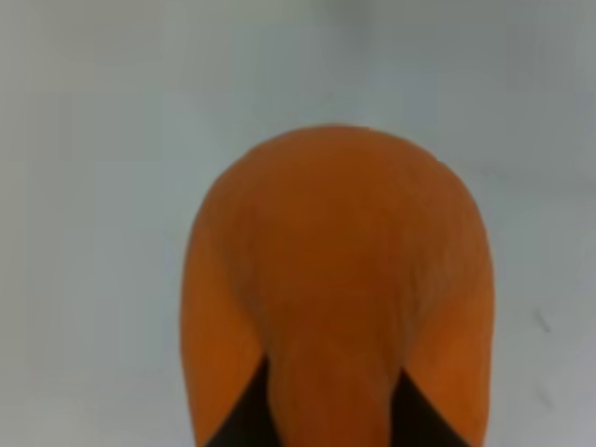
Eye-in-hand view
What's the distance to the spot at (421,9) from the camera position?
216 millimetres
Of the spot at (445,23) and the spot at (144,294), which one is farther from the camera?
the spot at (144,294)
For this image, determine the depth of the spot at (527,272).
233 millimetres
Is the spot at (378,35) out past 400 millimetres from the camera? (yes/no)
no
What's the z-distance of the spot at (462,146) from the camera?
226 millimetres
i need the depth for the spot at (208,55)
234 millimetres
